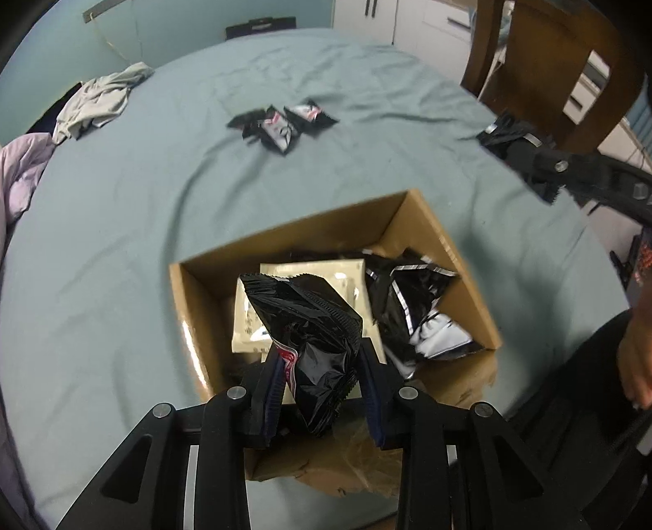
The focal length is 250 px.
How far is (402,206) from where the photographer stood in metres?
0.189

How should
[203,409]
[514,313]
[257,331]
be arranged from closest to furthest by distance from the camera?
[203,409], [257,331], [514,313]

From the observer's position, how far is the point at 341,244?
0.209 meters

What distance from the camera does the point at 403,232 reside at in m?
0.201

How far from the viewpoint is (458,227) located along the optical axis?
10.21 inches

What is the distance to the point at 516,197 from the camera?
29.6 centimetres

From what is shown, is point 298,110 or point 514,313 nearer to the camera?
point 514,313

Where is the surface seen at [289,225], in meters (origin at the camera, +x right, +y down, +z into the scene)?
(-0.022, -0.025, 0.155)

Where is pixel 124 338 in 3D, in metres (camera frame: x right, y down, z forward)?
(-0.191, 0.066, 0.178)

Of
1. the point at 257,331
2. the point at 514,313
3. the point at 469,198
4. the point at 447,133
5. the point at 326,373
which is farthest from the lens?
the point at 447,133

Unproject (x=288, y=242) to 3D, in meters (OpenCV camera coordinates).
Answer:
(-0.025, -0.016, 0.172)

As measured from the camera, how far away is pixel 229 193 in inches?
9.99

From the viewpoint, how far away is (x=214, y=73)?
408 mm

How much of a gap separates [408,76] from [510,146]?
1.559 feet

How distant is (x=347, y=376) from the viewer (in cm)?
9.5

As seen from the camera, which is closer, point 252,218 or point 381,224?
point 381,224

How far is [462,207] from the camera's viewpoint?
0.272 m

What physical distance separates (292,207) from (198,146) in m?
0.174

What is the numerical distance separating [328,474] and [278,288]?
0.101m

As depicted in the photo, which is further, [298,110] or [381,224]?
[298,110]

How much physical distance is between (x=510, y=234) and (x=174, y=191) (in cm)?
41.5

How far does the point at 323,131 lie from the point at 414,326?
0.900 ft

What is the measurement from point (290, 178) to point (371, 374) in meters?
0.236
